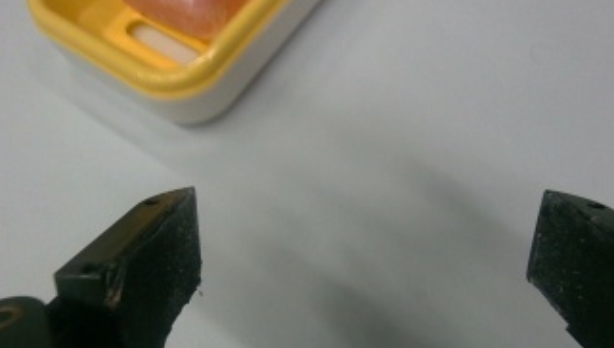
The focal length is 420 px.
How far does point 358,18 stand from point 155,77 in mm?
108

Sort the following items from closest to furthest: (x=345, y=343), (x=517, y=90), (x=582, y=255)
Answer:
(x=582, y=255)
(x=345, y=343)
(x=517, y=90)

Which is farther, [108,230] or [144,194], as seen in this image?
[144,194]

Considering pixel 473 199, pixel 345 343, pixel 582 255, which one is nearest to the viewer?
pixel 582 255

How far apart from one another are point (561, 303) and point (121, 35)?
197 millimetres

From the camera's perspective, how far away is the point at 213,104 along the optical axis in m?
0.169

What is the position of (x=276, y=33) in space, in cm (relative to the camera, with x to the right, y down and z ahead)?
(-1.3, -6.0, 18.1)

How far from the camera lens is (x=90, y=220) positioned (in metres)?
0.173

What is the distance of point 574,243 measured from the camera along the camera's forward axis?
8.0 cm

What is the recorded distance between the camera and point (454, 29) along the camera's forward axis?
0.678 ft

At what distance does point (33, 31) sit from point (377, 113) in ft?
0.582

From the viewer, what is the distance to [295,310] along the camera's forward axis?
155 millimetres

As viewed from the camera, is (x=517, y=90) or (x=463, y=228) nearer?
(x=463, y=228)

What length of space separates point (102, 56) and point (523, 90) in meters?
0.180

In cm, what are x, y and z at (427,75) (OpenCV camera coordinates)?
(5.7, -4.6, 19.6)

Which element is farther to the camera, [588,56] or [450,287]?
[588,56]

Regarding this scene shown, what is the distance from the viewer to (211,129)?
0.189m

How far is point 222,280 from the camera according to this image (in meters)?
0.161

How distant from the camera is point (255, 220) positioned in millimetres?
170

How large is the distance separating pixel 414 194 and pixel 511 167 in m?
0.045

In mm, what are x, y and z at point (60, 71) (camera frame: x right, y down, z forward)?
(-118, -49, 205)

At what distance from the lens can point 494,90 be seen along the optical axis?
19.1cm

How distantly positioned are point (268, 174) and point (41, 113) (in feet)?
0.364
